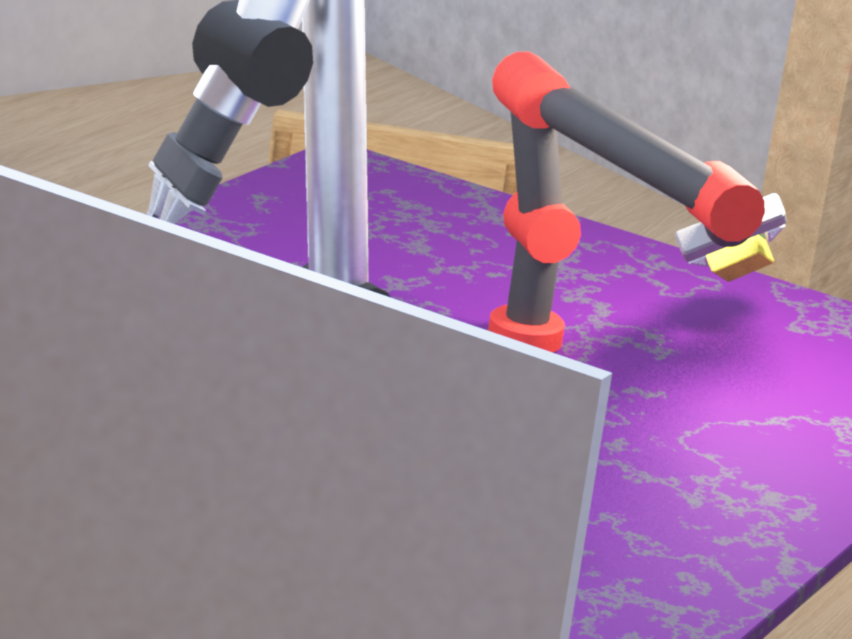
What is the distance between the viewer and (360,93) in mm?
3315

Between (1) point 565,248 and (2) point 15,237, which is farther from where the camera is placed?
(1) point 565,248

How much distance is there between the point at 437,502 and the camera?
103.86 inches

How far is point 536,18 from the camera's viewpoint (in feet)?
24.515

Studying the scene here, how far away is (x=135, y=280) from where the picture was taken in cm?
274.5

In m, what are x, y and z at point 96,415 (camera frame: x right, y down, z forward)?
(-0.316, 0.092, 2.815)

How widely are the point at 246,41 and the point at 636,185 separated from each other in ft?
13.738

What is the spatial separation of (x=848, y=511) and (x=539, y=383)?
98.2cm

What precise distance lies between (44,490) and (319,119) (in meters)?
0.646

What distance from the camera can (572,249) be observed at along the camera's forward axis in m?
3.710

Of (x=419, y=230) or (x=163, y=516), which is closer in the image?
(x=163, y=516)

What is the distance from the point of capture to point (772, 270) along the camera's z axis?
5317mm

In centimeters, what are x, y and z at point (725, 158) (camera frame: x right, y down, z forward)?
(72.1, -38.7, 704.1)

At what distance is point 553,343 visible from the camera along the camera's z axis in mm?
3751

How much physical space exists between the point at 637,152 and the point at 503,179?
1.208 meters

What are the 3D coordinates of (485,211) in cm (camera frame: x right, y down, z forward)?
(8.7, -15.5, 422.7)

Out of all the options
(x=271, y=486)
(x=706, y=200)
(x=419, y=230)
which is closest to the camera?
(x=271, y=486)

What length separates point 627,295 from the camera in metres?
3.988

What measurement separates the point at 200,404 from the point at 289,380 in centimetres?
10.8

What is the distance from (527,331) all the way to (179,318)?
106.5cm

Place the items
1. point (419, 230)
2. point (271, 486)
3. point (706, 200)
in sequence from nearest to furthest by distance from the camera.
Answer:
point (271, 486) < point (706, 200) < point (419, 230)

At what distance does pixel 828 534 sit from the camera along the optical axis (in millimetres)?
3364

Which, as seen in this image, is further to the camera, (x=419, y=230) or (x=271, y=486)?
(x=419, y=230)
